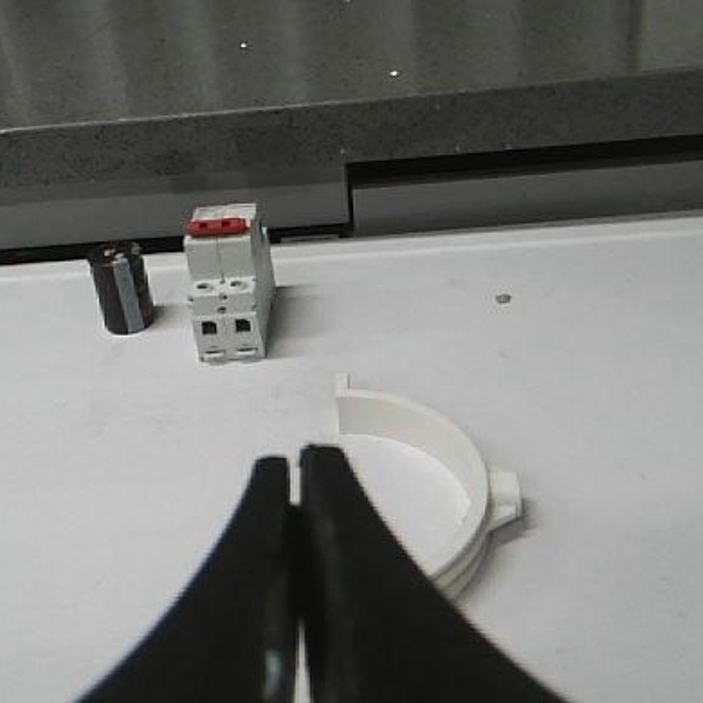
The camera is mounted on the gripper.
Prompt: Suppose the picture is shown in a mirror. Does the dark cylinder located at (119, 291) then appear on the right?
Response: Yes.

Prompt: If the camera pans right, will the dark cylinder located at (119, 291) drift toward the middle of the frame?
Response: No.

